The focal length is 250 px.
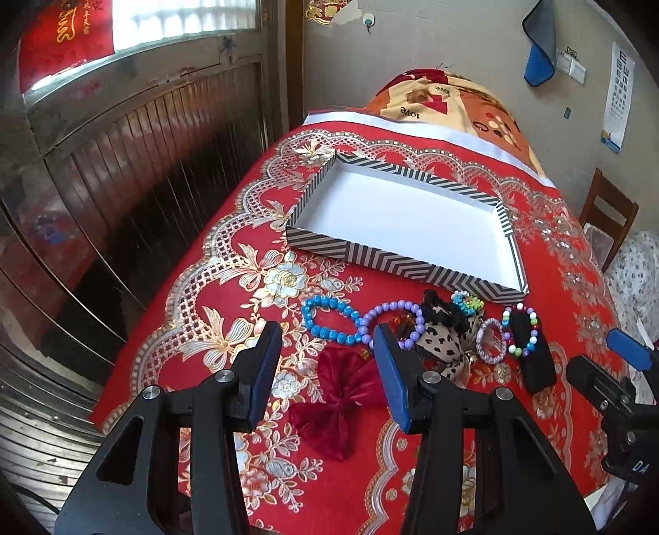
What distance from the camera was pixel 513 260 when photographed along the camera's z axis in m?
0.306

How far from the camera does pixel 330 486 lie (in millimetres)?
162

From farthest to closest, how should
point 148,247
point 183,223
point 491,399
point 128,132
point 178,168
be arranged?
point 183,223 → point 178,168 → point 148,247 → point 128,132 → point 491,399

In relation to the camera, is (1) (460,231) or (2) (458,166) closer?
(1) (460,231)

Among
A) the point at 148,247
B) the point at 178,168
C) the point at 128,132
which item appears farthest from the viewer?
the point at 178,168

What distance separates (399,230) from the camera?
36.3 cm

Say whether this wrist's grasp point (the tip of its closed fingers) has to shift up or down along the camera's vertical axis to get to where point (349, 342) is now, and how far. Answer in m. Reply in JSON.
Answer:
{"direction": "down", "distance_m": 0.038}

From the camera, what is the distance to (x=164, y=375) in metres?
0.216

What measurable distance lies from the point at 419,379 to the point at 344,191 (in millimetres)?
383

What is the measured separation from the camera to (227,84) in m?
0.447

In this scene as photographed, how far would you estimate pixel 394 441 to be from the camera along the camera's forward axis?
0.190 meters

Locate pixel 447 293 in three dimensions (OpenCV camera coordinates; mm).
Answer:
(153, 29, 294)

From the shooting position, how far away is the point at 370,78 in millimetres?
690

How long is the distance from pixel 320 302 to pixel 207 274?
0.498ft

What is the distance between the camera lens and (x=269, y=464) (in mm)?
173

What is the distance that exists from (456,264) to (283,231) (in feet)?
0.827

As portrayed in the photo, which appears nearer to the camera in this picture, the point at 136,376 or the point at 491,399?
the point at 491,399

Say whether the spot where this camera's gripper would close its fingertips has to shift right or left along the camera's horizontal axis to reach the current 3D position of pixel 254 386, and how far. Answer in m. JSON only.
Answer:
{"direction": "left", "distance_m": 0.023}

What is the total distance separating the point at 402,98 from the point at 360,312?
0.630 meters

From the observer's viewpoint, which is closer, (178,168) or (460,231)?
(460,231)

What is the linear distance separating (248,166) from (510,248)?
684 mm

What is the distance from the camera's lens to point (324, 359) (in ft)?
0.710

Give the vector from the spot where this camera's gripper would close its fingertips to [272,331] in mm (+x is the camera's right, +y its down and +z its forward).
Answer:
(-23, -8, -23)

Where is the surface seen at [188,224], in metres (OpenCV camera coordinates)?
(-0.293, -0.097, 0.480)

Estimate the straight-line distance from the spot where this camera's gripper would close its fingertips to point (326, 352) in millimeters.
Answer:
97

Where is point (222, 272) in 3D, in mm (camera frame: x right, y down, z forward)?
(-132, 3, 305)

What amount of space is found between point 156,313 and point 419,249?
0.358m
